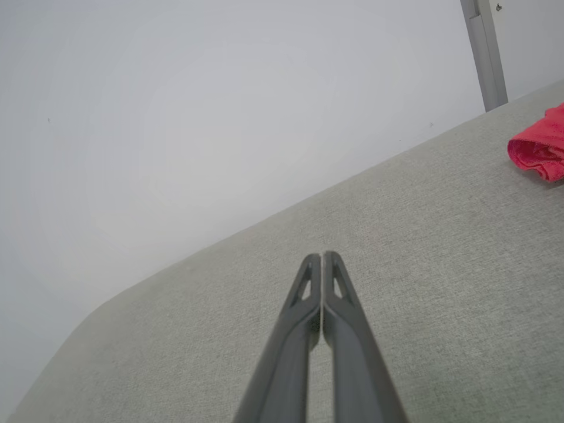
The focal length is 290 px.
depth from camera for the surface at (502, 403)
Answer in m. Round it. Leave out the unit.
0.14
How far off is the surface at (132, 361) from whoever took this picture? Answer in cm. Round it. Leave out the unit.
37
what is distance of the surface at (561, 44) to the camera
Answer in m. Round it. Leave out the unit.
0.48
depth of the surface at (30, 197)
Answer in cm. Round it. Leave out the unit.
63
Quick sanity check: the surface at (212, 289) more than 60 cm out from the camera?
no
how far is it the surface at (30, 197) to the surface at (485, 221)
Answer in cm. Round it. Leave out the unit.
79
